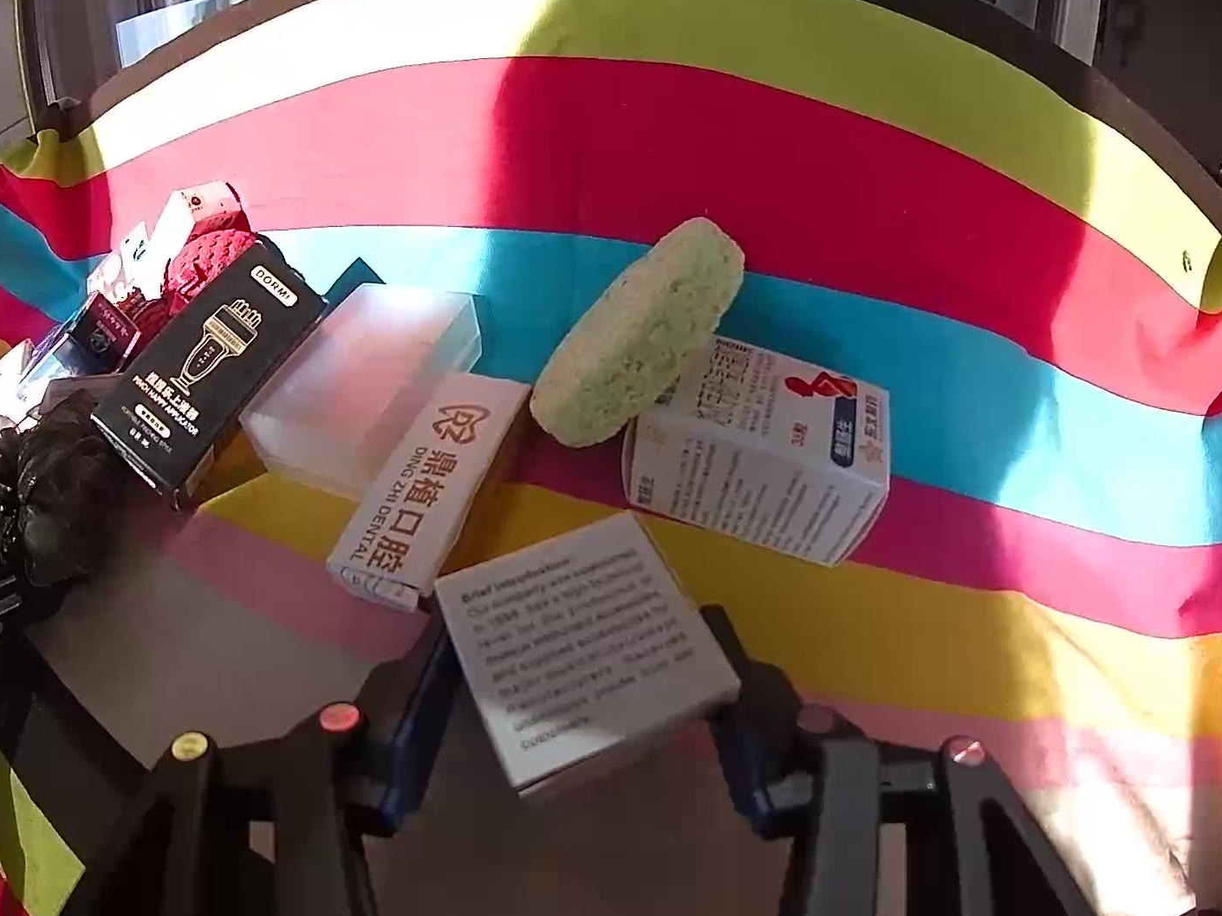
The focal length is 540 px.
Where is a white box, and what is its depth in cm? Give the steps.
Location: (582, 648)
Opposite edges: (471, 691), (689, 602)
Size in the image = sqrt((689 - 471)**2 + (691 - 602)**2) = 235 px
Real size ~ 4.3 cm
Distance = focal length * real size / size in the image = 540 * 4.3 / 235 = 9.9 cm
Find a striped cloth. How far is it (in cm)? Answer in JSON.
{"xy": [496, 128], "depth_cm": 19.8}
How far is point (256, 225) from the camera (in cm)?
26.3
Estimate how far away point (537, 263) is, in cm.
23.0
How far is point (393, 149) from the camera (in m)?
0.21
